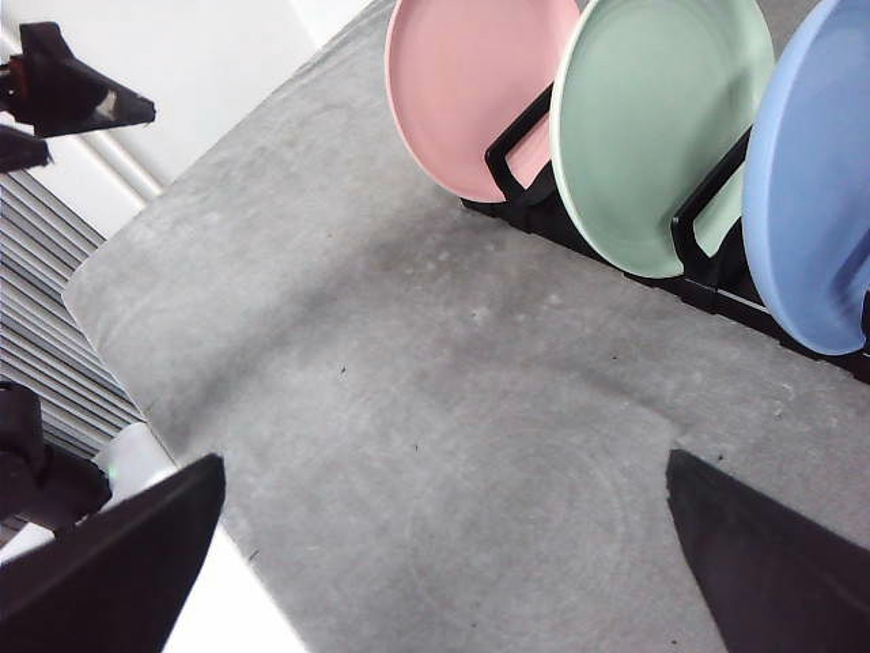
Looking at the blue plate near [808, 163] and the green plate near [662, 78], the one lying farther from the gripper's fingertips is the green plate.
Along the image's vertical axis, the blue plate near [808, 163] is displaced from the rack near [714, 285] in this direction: up.
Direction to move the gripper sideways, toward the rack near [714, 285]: right.
